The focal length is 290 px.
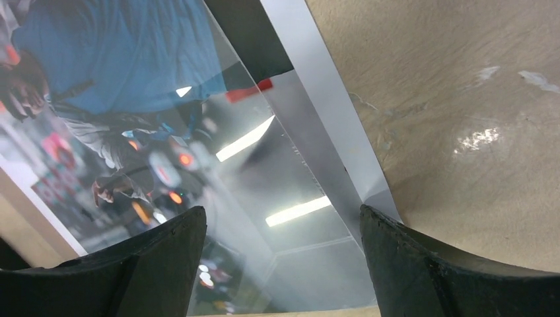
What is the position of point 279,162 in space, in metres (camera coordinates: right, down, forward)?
(-0.003, 0.000, 0.147)

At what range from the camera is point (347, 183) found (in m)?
0.14

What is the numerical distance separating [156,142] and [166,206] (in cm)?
4.8

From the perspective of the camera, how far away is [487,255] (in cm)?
13.4

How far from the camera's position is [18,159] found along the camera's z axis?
23.4 centimetres

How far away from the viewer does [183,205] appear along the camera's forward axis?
188 millimetres

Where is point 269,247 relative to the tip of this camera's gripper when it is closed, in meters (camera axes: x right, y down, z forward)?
(-0.008, 0.027, 0.030)

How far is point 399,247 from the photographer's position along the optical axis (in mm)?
97

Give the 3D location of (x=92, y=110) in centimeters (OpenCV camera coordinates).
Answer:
(-12.0, -3.2, 17.6)

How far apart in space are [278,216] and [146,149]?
0.09 meters

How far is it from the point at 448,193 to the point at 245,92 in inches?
4.05

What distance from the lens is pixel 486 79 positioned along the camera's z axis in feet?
0.34

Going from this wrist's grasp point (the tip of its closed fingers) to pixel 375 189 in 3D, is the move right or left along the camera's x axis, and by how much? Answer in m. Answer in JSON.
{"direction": "right", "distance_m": 0.044}

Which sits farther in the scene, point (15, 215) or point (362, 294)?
point (15, 215)

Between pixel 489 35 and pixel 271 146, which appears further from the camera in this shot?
pixel 271 146

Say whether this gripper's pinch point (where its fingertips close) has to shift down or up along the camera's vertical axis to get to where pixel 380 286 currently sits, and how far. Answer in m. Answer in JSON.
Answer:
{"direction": "down", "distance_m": 0.025}

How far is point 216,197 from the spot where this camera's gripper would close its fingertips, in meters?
0.05

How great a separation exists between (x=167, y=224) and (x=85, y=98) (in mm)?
117

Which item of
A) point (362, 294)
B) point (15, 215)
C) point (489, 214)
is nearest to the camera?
point (489, 214)

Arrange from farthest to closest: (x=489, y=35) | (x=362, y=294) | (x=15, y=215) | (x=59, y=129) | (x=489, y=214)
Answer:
(x=15, y=215)
(x=59, y=129)
(x=362, y=294)
(x=489, y=214)
(x=489, y=35)

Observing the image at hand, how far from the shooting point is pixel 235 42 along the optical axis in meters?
0.13

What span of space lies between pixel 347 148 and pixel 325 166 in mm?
14

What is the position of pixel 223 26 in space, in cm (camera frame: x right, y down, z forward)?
(-2.7, -5.9, 12.4)

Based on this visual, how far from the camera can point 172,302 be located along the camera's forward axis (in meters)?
0.10

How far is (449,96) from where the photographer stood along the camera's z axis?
0.11 m

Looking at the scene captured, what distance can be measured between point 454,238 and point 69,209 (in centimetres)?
28.7

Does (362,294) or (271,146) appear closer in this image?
(271,146)
